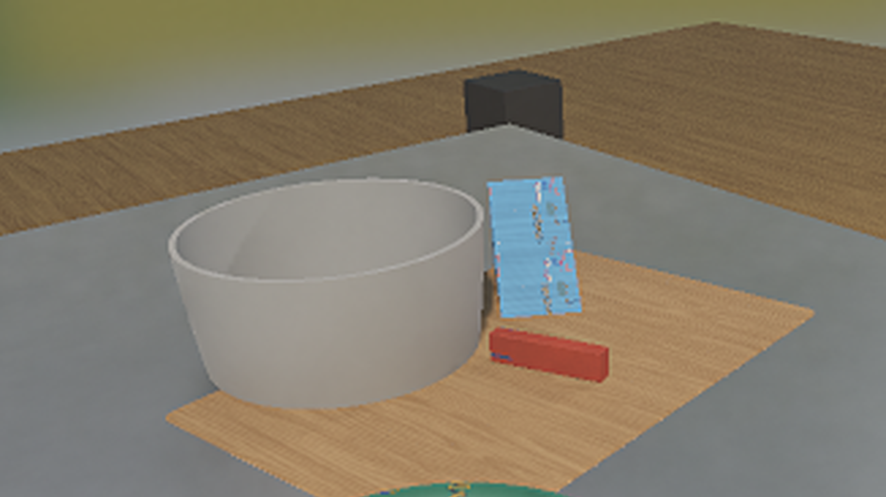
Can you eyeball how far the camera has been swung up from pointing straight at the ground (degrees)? 70 deg
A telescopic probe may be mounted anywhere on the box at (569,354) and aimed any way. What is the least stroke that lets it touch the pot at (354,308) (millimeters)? 14 mm
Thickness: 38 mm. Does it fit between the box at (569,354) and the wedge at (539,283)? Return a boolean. true
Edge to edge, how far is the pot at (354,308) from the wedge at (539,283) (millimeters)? 21 mm
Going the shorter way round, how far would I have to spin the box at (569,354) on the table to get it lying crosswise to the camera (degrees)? 33 deg
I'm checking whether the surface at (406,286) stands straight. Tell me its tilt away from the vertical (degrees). 4 deg
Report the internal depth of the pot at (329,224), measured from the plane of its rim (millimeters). 91 mm
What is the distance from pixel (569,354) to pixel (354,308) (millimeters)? 149 mm
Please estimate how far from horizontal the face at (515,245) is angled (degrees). 32 deg
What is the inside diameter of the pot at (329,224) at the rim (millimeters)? 209 mm
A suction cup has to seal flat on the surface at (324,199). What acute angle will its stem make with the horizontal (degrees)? 4 deg
